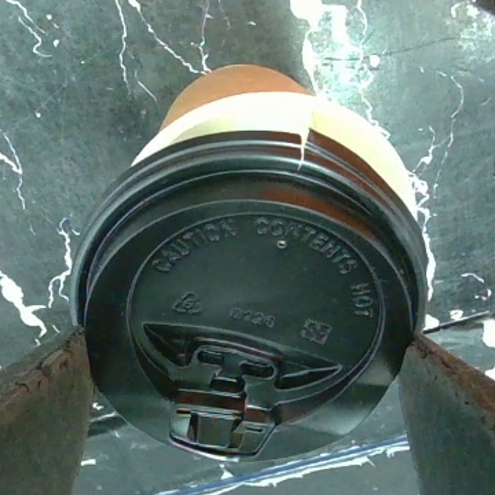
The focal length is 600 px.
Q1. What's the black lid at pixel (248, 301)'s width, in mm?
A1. 80 mm.

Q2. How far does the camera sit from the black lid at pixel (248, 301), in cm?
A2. 13.6 cm.

